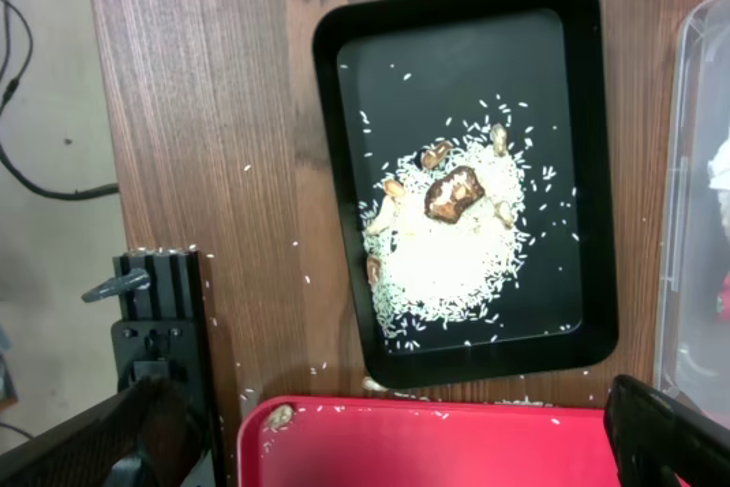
The distance separating the red tray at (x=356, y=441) from the fingertips is 317 millimetres.
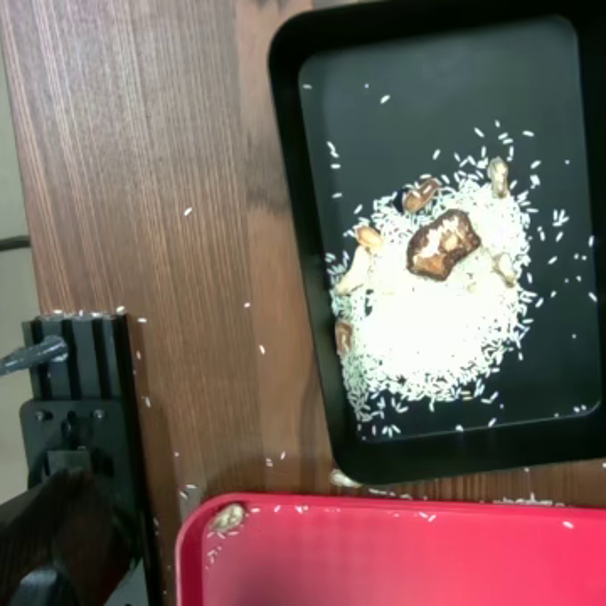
The distance separating the red tray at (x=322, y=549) from the fingertips is 317 millimetres.
